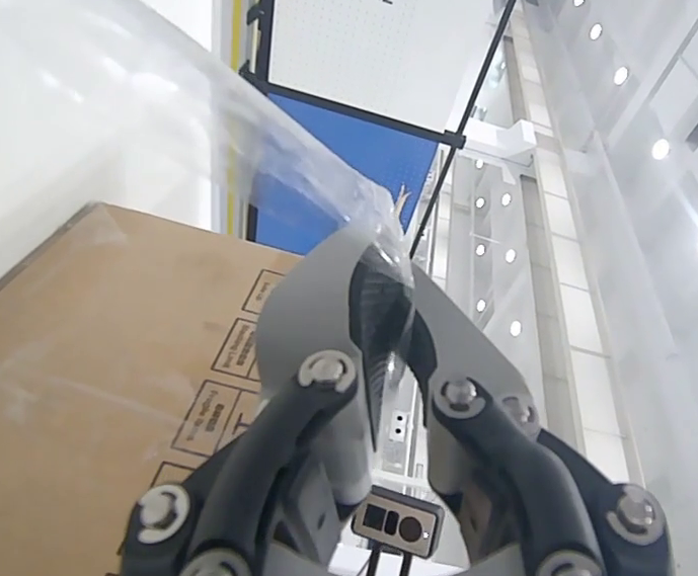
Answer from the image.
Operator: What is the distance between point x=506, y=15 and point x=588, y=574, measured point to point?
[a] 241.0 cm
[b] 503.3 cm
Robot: [a]
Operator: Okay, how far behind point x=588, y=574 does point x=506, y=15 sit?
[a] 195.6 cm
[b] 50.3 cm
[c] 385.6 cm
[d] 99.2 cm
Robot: [a]
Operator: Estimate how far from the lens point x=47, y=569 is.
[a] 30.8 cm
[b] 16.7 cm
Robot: [b]
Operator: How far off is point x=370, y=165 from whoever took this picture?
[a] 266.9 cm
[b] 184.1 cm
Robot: [a]
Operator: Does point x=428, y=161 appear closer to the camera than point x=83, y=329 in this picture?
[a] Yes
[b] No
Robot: [b]
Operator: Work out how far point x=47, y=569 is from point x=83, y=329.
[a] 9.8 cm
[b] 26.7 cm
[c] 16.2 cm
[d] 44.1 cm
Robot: [a]
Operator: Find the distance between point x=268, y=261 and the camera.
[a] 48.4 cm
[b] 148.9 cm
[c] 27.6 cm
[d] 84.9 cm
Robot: [c]
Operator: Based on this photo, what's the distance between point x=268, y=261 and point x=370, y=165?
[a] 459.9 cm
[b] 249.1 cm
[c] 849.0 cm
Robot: [b]
